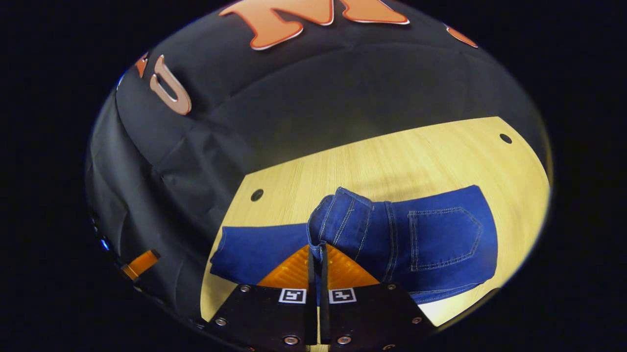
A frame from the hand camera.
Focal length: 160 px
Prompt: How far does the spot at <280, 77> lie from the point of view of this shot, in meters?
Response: It's about 0.276 m away.

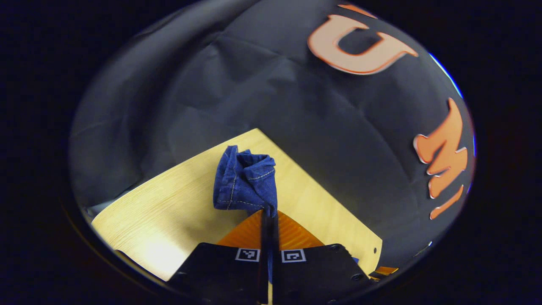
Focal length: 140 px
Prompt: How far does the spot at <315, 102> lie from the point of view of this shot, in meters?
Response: It's about 0.402 m away.

